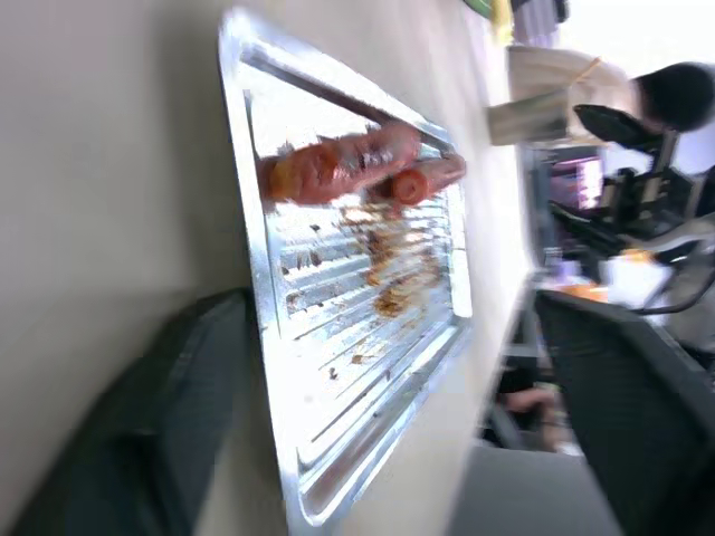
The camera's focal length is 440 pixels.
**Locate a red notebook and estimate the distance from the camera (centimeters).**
Not in this picture.

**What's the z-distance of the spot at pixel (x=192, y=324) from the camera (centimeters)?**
8.0 cm.

